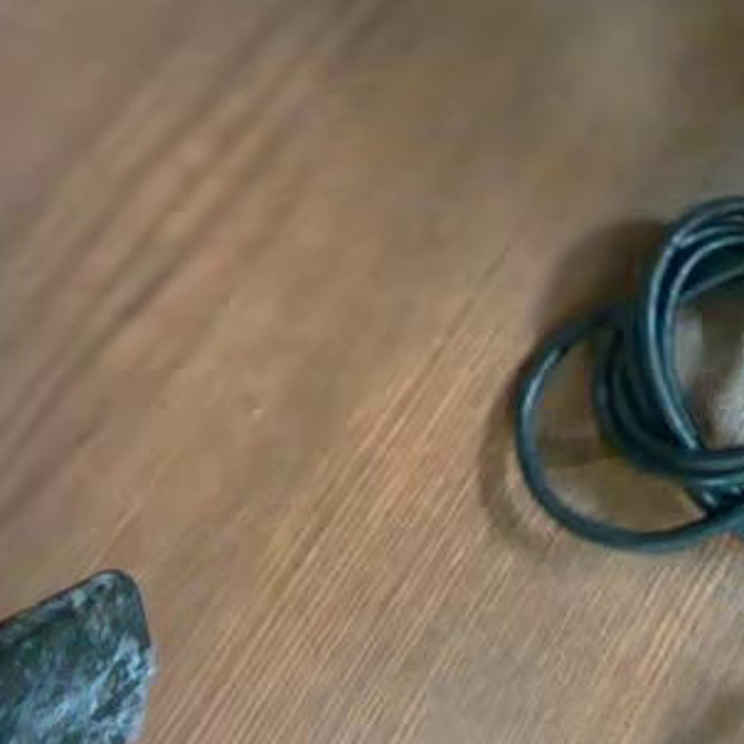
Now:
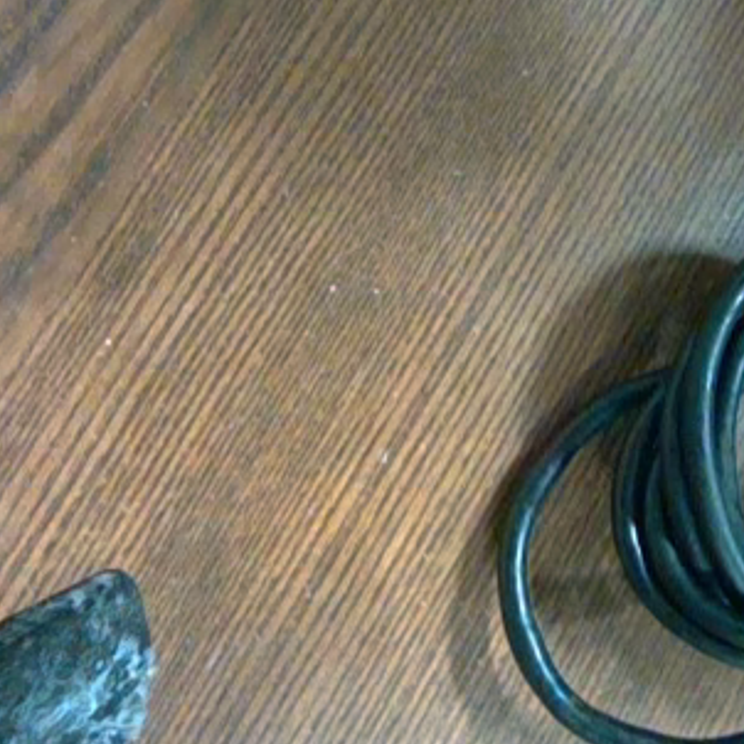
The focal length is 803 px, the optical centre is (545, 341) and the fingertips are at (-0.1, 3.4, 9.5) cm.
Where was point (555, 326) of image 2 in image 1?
[559, 265]
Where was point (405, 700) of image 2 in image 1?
[444, 512]
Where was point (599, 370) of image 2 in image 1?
[588, 296]
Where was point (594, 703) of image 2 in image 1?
[574, 510]
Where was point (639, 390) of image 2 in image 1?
[612, 307]
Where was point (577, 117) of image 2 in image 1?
[578, 129]
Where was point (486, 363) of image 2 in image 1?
[511, 287]
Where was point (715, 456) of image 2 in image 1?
[658, 340]
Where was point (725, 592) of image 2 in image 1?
[662, 431]
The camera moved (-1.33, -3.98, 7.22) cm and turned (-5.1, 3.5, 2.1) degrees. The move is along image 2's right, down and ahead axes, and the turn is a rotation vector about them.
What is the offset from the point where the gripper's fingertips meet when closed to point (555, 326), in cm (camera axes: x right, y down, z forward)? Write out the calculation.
In image 1: (559, 265)
Lens distortion: small
Corrected for the turn = (559, 265) rotated by (5.1, -3.5, -2.1) degrees = (506, 192)
Disparity in y = 192 - 326 = -134 px
Pixels from centre = 192 - 341 = -149 px
Depth = (focal length · move down - pixels from centre · move ahead) / disparity = (803 · (-3.98) - (-149) · 7.22) / (-134) = (-3195.94 - (-1075.78)) / (-134) = -2120.16 / (-134) = 15.8 cm
Right of the camera = (x - centre x) · depth / focal length = (555 - 545) · 15.8 / 803 = 0.2 cm
Down from the camera = (y - centre y) · depth / focal length = (326 - 341) · 15.8 / 803 = -0.3 cm
Offset = (right, down, depth) - fingertips = (0.2, -0.3, 15.8) - (-0.1, 3.4, 9.5) = (0.3, -3.7, 6.3) cm
Would the fingertips close on that exact spot? no
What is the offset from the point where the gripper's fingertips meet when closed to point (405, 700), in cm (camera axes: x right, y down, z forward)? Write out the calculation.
In image 1: (444, 512)
Lens distortion: small
Corrected for the turn = (444, 512) rotated by (5.1, -3.5, -2.1) degrees = (401, 444)
Disparity in y = 444 - 700 = -256 px
Pixels from centre = 444 - 341 = 103 px
Depth = (focal length · move down - pixels from centre · move ahead) / disparity = (803 · (-3.98) - 103 · 7.22) / (-256) = (-3195.94 - 743.66) / (-256) = -3939.6 / (-256) = 15.4 cm
Right of the camera = (x - centre x) · depth / focal length = (405 - 545) · 15.4 / 803 = -2.7 cm
Down from the camera = (y - centre y) · depth / focal length = (700 - 341) · 15.4 / 803 = 6.9 cm
Offset = (right, down, depth) - fingertips = (-2.7, 6.9, 15.4) - (-0.1, 3.4, 9.5) = (-2.6, 3.5, 5.9) cm
Would the fingertips close on that exact spot? no
